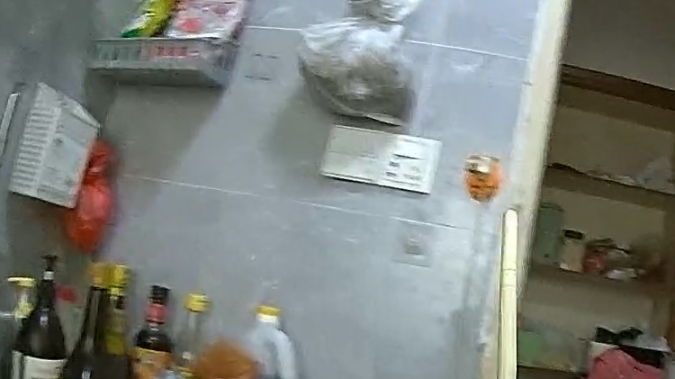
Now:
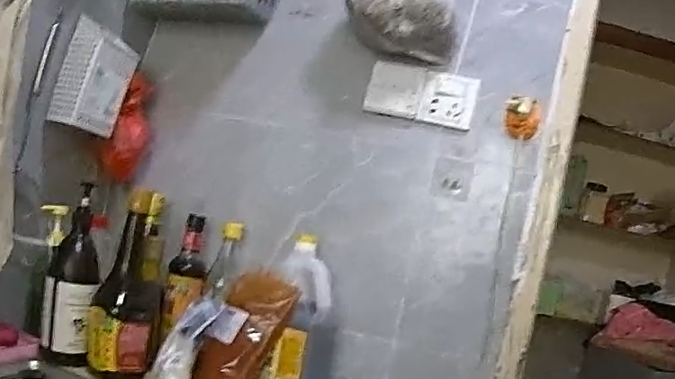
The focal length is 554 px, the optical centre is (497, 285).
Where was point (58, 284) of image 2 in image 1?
[25, 359]
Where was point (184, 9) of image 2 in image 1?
[143, 75]
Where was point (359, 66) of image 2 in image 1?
[317, 130]
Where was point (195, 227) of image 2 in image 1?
[159, 299]
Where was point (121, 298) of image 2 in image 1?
[87, 373]
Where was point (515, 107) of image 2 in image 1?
[475, 167]
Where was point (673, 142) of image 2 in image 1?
[649, 184]
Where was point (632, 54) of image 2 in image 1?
[602, 97]
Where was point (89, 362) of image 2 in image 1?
out of view
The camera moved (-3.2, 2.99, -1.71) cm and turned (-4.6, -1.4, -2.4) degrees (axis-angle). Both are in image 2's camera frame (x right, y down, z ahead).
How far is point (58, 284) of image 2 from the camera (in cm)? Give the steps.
Same point in image 1: (25, 359)
Lens distortion: too large to triangulate
Depth by eye ~ 58.9 cm
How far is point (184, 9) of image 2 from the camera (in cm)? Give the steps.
Same point in image 1: (143, 75)
Lens distortion: too large to triangulate
Depth by eye ~ 73.9 cm
